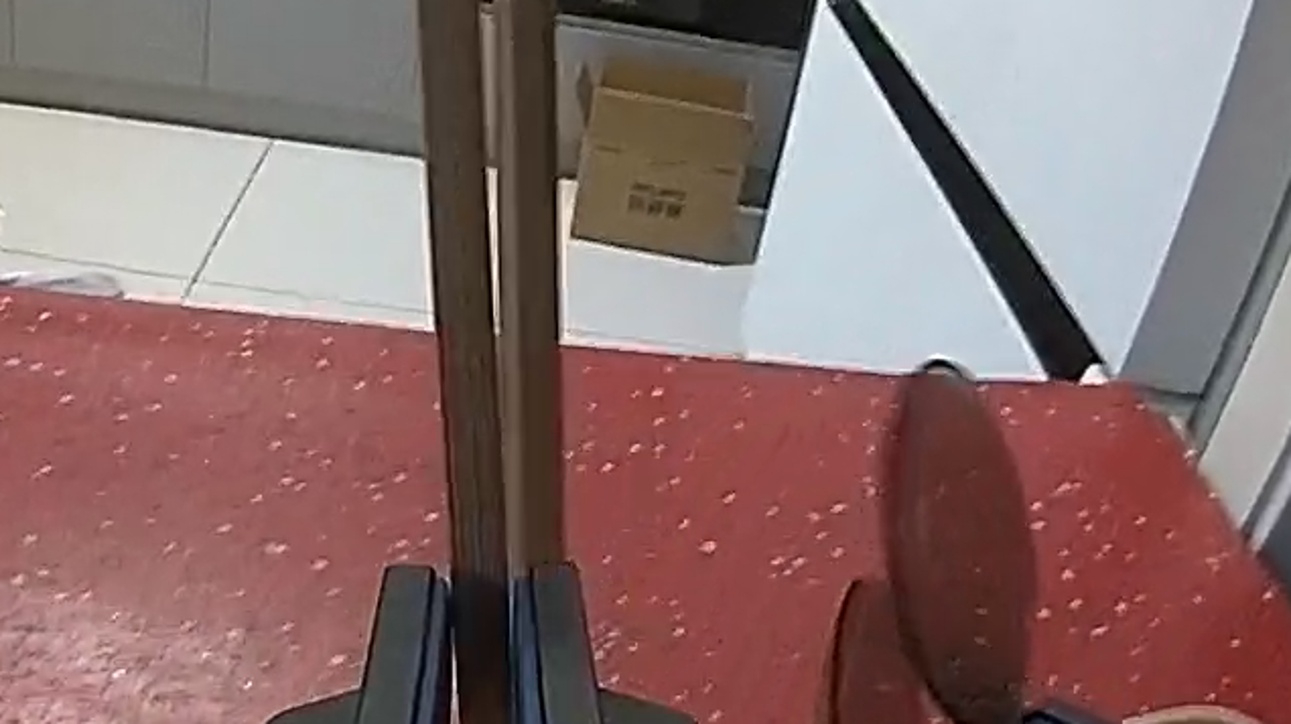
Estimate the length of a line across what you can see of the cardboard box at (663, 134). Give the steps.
Actual span ≈ 27.2 cm
Edge pixels: (643, 248), (676, 67)
Span in the image = √((676 − 643)² + (248 − 67)²) = 184 px
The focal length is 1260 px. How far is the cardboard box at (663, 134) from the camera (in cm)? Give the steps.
Distance = focal length × actual span / span in the image = 1260 × 27.2 / 184 = 186.3 cm
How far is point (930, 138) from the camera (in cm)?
96.2
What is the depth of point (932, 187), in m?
0.935
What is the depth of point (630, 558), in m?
0.410
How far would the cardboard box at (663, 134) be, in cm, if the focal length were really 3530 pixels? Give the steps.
Distance = focal length × actual span / span in the image = 3530 × 27.2 / 184 = 521.8 cm
